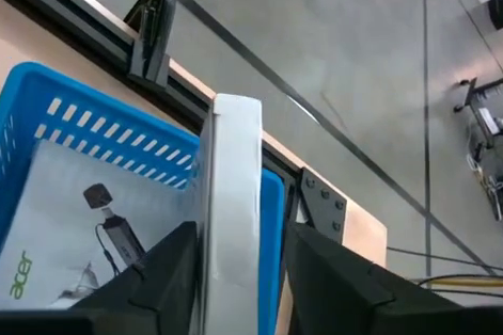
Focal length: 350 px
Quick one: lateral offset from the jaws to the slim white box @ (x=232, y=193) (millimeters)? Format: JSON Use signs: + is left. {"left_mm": 6}
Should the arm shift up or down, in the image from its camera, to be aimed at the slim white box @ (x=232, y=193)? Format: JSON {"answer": "up"}
